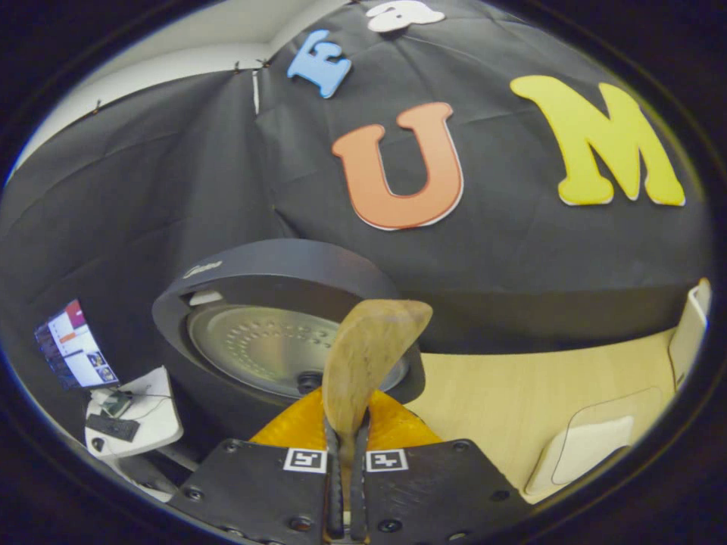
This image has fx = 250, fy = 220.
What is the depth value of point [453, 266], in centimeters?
Estimated at 52.8 cm.

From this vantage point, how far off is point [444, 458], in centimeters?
Its depth is about 5.8 cm.

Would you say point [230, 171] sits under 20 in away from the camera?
No.

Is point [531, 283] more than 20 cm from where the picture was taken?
Yes.

